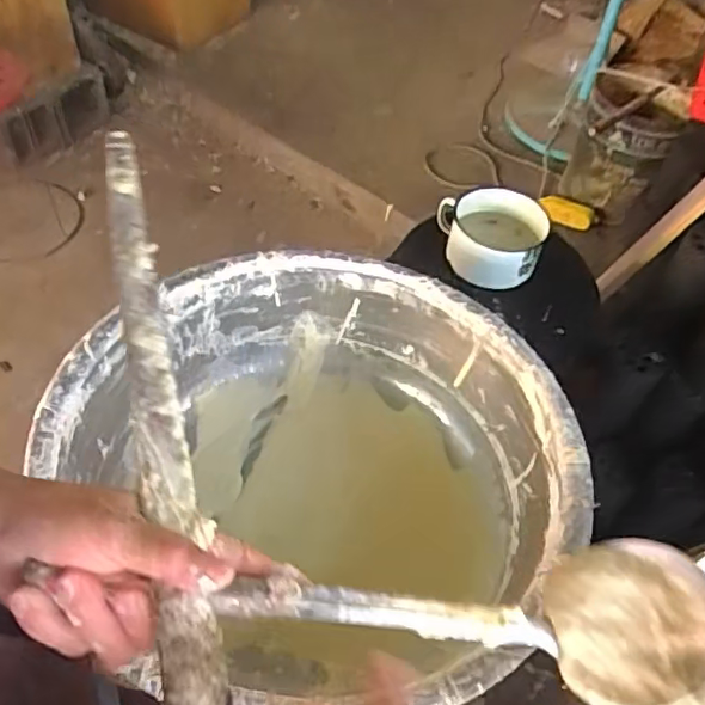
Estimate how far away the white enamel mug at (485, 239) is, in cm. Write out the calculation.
Edge pixels: (437, 226), (550, 226)
True span ~ 17.8 cm
Apparent span = 550 - 437 = 113 px
Focal length ~ 700 px
Depth = focal length * true span / apparent span = 700 * 17.8 / 113 = 110.3 cm
